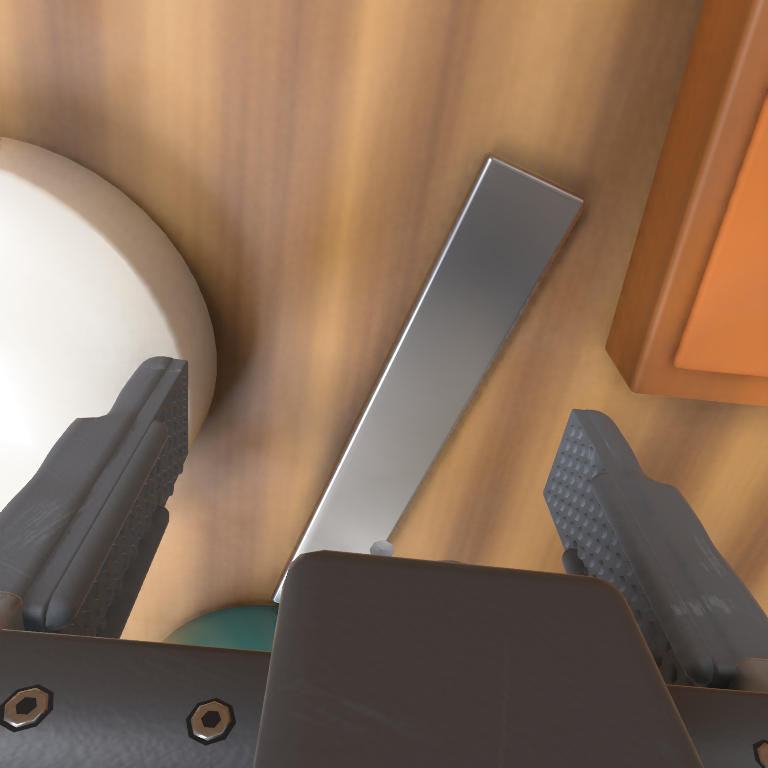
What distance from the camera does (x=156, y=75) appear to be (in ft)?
0.518

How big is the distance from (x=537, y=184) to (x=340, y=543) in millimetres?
137

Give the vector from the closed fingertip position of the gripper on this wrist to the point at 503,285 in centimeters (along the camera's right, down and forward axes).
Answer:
(3.5, -4.0, 1.5)

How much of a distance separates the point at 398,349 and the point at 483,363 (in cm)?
2.6

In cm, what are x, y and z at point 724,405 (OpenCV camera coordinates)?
(10.8, 0.7, 19.5)

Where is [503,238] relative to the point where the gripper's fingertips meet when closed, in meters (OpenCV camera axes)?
(0.034, -0.051, 0.008)

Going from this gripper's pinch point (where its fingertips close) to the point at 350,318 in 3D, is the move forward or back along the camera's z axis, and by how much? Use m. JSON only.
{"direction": "forward", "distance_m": 0.029}

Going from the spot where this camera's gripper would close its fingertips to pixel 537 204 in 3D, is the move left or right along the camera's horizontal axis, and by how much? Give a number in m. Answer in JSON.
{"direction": "right", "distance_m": 0.042}

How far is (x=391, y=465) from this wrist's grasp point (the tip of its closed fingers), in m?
0.049

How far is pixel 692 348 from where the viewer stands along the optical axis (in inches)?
6.02

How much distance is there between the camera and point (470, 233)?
16.6 centimetres

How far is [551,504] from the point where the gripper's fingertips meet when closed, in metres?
0.050

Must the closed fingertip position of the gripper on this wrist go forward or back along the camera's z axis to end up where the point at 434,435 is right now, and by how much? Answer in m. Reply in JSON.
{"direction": "forward", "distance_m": 0.040}

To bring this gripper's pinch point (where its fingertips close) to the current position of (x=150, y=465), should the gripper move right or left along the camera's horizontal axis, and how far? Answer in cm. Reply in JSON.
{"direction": "left", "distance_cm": 4.2}

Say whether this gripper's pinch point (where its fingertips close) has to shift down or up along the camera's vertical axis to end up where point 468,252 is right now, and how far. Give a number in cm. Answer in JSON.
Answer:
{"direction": "up", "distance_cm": 4.8}

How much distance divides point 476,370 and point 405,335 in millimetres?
24

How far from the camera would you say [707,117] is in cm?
13.6

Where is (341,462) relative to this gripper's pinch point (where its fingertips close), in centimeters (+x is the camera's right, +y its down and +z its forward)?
(-1.3, 1.4, 4.7)

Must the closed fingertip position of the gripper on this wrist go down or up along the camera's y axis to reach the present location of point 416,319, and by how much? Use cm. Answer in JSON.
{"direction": "up", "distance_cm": 3.1}

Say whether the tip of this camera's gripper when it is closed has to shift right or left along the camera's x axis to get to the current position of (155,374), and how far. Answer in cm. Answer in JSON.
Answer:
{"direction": "left", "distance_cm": 4.9}
